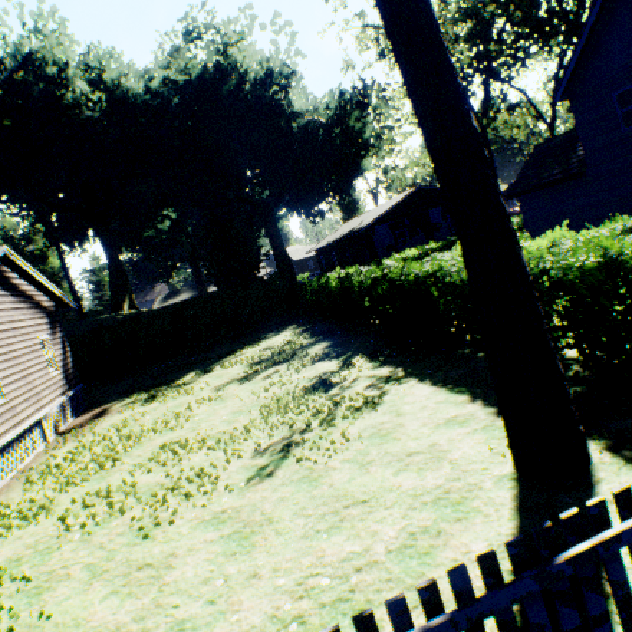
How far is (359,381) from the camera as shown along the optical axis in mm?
11626

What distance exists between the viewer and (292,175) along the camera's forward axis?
37.0 metres

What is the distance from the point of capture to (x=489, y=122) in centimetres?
4016

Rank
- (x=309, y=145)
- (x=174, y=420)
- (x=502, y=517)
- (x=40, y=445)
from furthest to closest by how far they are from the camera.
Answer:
(x=309, y=145) → (x=40, y=445) → (x=174, y=420) → (x=502, y=517)

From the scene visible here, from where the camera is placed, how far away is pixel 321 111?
38484 millimetres

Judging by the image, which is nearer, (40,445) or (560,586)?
(560,586)

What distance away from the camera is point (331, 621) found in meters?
4.42

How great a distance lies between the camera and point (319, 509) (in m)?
6.36

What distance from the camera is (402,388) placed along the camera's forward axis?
33.2 ft

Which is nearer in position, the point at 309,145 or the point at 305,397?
the point at 305,397

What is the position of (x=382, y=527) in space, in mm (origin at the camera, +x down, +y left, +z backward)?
(2436, -763, -5550)

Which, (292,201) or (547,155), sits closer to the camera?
(547,155)

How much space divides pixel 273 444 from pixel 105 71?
122 ft

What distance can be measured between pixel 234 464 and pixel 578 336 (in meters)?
6.29

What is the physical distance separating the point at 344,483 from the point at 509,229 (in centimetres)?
416

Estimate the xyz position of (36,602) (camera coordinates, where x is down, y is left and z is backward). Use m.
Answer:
(3.73, 3.67, -6.19)

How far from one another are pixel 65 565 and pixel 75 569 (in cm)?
34

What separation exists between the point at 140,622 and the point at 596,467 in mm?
5360

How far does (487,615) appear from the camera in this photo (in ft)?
8.94

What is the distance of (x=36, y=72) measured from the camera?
36448mm

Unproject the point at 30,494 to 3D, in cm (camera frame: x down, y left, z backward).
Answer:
(406, 656, -1067)

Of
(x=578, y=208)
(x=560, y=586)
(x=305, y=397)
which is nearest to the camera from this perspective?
(x=560, y=586)

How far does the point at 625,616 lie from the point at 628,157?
20700mm
